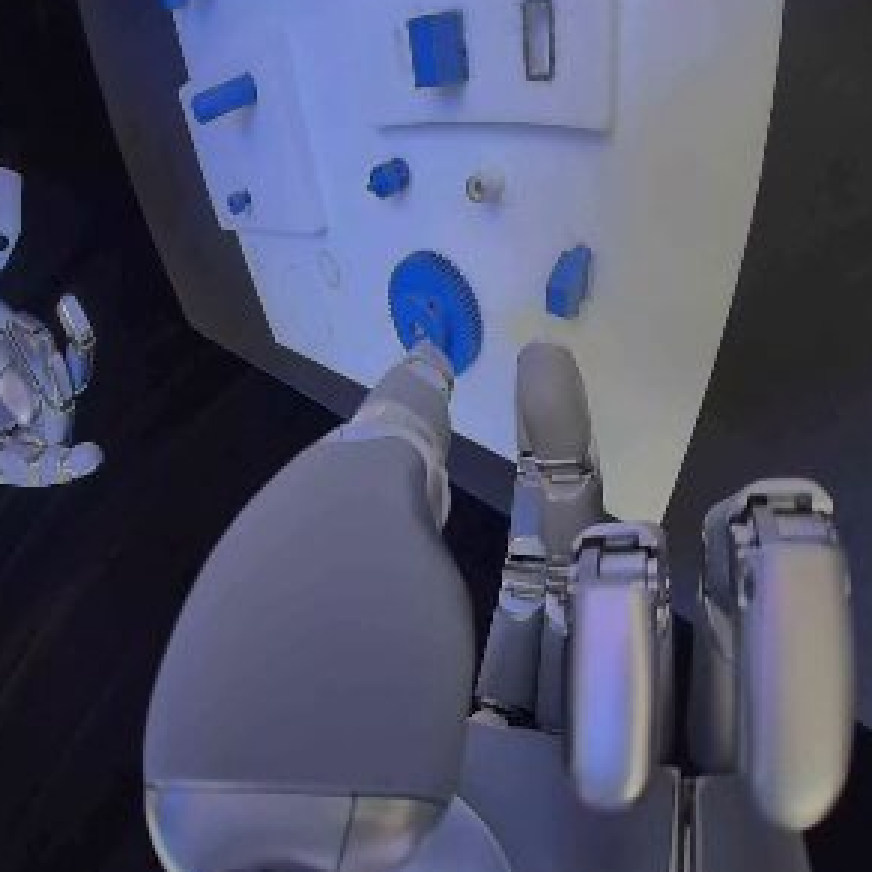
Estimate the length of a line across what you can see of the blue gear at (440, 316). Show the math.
True size ≈ 5.9 cm
Endpoints: (393, 269), (475, 351)
Size in the image = √((475 - 393)² + (351 - 269)²) = 116 px
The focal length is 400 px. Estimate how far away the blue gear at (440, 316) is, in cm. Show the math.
Distance from the camera = focal length × true size / size in the image = 400 × 5.9 / 116 = 20.3 cm
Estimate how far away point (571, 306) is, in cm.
14.6
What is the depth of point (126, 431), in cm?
86.9
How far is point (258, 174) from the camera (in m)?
0.222
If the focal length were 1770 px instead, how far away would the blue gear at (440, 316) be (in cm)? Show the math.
Distance from the camera = focal length × true size / size in the image = 1770 × 5.9 / 116 = 90.0 cm
